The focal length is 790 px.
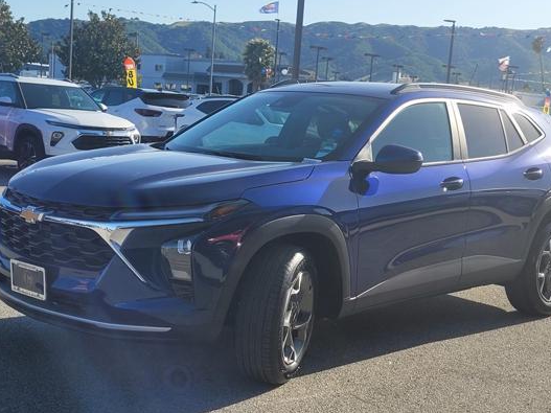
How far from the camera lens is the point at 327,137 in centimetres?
503

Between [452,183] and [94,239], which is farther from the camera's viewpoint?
[452,183]

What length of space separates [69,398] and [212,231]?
116cm

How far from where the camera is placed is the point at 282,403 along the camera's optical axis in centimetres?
422

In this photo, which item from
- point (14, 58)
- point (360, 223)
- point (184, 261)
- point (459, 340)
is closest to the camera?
point (184, 261)

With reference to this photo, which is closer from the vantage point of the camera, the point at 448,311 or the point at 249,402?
the point at 249,402

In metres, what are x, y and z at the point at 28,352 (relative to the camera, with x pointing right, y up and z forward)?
(-1.49, -0.88, 4.76)

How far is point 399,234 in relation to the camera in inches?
193

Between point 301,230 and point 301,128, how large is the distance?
1.12 metres

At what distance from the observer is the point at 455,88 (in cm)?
599

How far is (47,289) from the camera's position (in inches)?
163

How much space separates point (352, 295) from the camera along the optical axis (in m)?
4.72

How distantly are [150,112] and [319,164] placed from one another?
14313 millimetres

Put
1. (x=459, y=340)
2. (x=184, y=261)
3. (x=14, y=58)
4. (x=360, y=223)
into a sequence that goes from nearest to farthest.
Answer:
(x=184, y=261), (x=360, y=223), (x=459, y=340), (x=14, y=58)

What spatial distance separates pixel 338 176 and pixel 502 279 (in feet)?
6.70

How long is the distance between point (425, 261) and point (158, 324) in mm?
1979

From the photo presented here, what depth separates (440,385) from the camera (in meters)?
4.67

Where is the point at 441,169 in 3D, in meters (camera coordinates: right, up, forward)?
(1.12, 0.25, 5.31)

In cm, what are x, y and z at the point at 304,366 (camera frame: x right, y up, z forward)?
(18, -99, 487)

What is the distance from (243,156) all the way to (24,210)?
139 centimetres

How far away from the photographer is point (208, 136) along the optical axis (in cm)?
554

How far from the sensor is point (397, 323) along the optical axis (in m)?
6.02
